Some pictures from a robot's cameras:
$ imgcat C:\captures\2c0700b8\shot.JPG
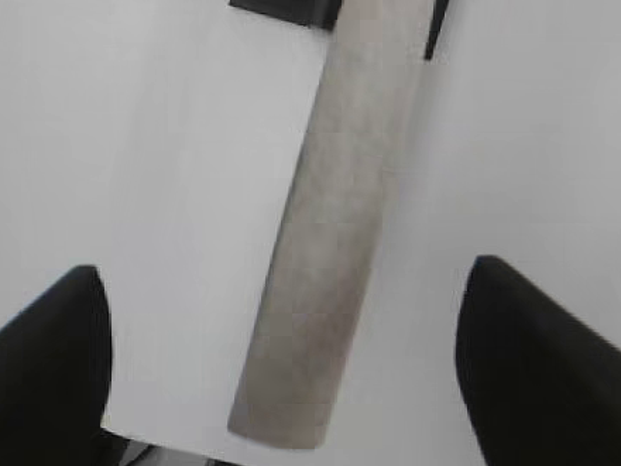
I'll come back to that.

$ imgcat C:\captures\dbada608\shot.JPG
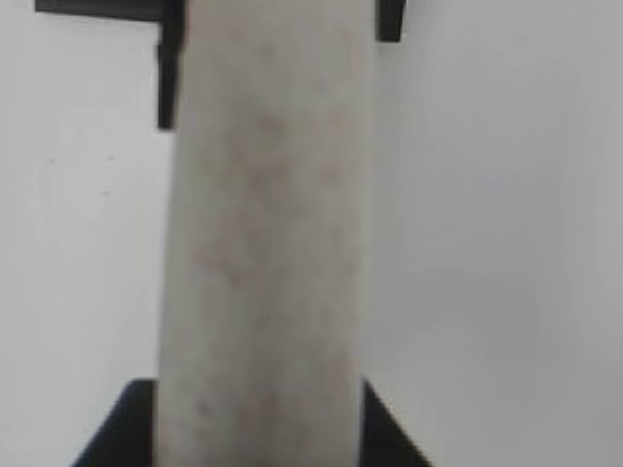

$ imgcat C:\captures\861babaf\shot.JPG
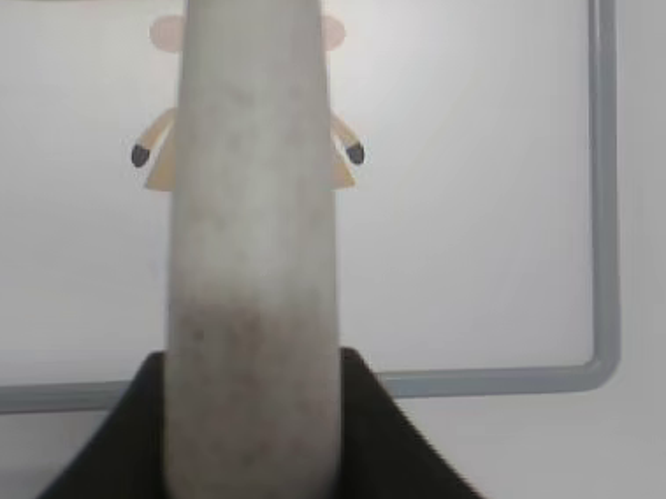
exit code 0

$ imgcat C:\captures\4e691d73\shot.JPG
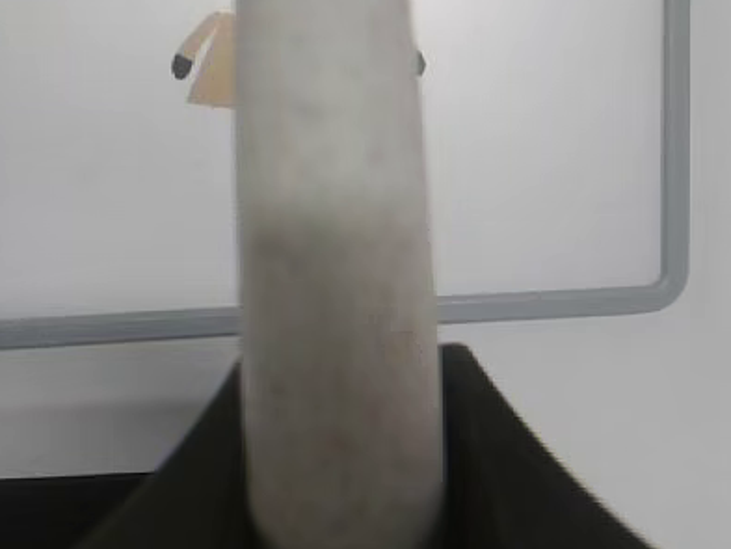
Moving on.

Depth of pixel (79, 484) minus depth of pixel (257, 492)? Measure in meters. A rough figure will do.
0.16 meters

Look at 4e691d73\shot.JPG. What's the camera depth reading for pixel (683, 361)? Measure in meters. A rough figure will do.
0.27 meters

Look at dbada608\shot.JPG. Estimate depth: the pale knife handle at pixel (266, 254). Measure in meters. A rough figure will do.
0.09 meters

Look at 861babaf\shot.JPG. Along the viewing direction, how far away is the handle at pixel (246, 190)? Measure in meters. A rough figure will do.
0.09 meters

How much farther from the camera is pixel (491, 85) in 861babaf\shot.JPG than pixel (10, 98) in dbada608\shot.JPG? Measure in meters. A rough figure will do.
0.05 meters

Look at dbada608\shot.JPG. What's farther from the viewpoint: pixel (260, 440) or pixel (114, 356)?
pixel (114, 356)

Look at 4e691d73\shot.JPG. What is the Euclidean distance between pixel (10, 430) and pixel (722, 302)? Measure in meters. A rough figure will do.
0.20 meters

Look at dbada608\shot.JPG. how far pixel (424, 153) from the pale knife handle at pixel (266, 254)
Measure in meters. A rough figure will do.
0.14 meters

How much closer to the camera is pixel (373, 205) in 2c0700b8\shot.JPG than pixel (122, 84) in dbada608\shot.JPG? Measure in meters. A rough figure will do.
0.08 meters

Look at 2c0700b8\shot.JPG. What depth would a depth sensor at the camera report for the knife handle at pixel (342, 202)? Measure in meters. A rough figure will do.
0.13 meters

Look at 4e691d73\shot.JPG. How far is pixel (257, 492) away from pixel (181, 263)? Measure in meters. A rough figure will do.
0.16 meters

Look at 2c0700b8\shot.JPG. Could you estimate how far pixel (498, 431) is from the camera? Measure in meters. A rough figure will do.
0.11 meters

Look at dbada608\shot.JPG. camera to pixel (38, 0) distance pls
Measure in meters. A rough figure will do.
0.20 meters

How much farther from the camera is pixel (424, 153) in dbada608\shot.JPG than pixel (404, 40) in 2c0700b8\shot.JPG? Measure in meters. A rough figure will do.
0.10 meters

